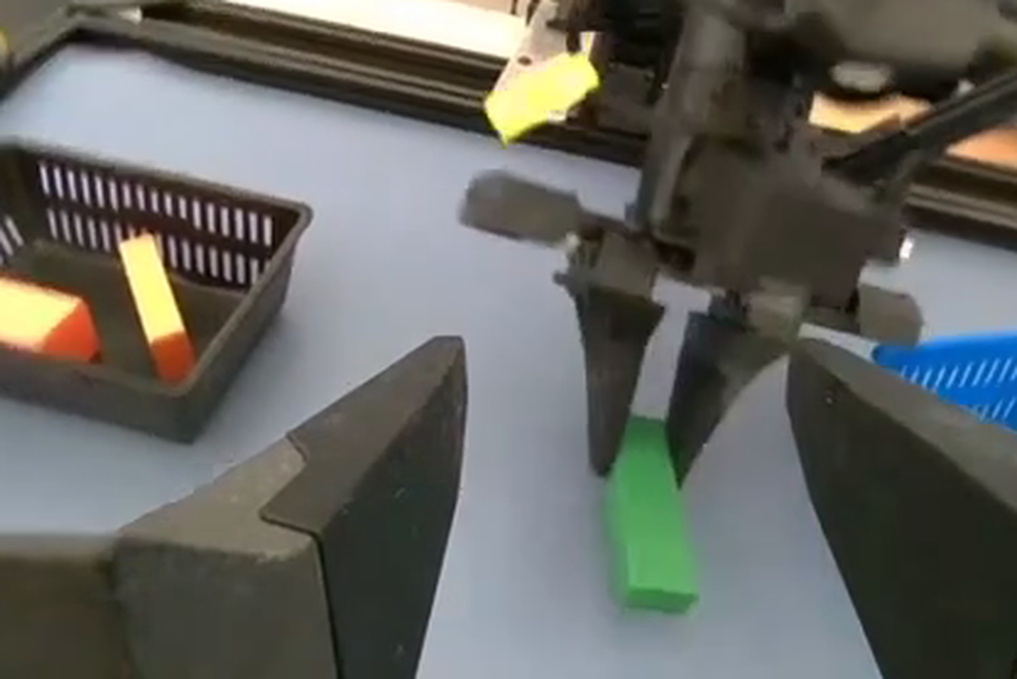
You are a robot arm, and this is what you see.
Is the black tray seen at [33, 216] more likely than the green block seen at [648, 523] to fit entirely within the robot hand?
No.
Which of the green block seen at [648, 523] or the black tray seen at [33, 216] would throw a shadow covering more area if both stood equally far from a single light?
The black tray.
